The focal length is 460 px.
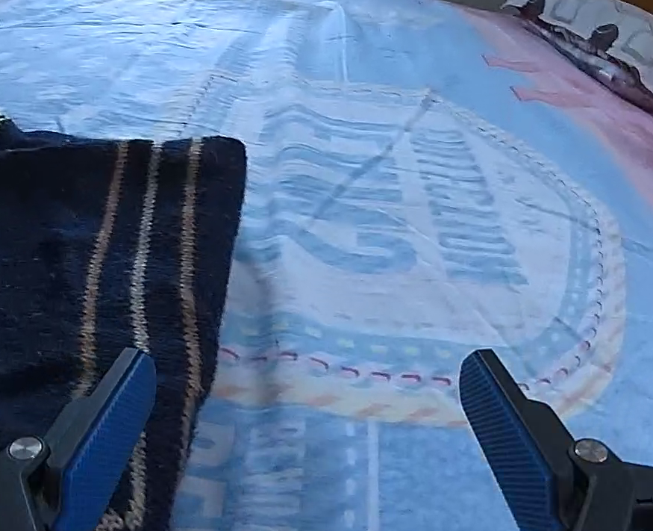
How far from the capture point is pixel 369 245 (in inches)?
8.92

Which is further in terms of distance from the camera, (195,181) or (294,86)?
(294,86)

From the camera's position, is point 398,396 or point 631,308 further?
point 631,308

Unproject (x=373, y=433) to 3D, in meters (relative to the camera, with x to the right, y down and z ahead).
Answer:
(0.016, 0.058, 0.149)

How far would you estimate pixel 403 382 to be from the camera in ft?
0.55

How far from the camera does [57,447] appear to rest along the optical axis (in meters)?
0.07

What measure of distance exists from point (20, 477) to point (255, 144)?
24.9 centimetres

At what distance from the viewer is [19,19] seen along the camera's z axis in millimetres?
446

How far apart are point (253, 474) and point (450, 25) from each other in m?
0.76

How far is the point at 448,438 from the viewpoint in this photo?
0.496 ft

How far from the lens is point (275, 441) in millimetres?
141

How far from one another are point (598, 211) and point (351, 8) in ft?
1.75

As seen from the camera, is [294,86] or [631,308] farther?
[294,86]

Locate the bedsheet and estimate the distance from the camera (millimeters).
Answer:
(413, 240), 235 millimeters

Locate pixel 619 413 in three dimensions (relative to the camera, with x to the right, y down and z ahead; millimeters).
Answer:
(130, 68, 165)

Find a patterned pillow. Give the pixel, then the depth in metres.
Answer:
(600,38), 0.656 metres

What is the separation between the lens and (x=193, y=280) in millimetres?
163

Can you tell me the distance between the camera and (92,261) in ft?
0.52

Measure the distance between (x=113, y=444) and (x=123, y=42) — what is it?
0.44 meters
